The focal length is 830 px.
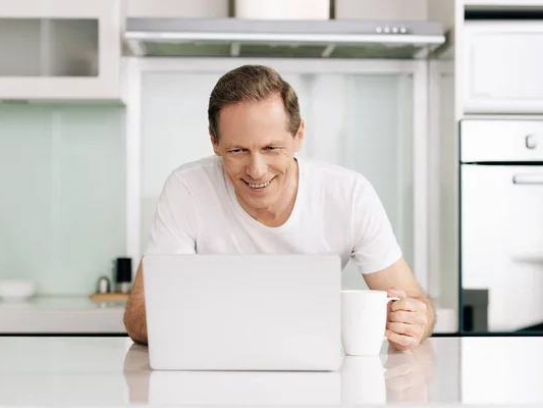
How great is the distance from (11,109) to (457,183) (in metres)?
1.66

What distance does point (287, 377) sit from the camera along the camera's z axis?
47.4 inches

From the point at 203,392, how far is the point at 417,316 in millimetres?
585

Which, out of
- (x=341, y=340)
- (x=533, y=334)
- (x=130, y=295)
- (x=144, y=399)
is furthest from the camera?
(x=533, y=334)

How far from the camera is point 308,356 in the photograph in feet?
4.06

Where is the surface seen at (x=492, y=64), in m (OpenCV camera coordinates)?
(0.72, -0.45, 2.70)

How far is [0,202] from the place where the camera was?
3.11 m

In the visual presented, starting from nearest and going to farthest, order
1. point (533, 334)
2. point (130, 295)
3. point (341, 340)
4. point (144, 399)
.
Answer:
point (144, 399) < point (341, 340) < point (130, 295) < point (533, 334)

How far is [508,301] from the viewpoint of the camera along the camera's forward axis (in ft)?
8.76

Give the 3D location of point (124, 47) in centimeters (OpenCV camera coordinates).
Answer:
(-53, -56, 299)

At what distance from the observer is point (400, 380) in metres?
1.21

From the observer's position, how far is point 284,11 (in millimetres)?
2777

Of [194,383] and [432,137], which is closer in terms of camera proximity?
[194,383]

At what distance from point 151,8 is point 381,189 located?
1085 millimetres

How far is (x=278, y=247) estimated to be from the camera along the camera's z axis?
204 cm

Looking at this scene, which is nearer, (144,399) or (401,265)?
(144,399)

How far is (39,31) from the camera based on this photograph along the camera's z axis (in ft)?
9.20

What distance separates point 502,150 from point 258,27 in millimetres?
874

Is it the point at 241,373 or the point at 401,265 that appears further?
the point at 401,265

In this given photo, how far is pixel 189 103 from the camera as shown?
10.3ft

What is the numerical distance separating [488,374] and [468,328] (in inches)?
56.6

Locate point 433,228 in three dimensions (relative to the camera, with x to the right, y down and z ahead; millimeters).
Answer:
(606, 93, 3099)

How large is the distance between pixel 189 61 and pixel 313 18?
0.55m
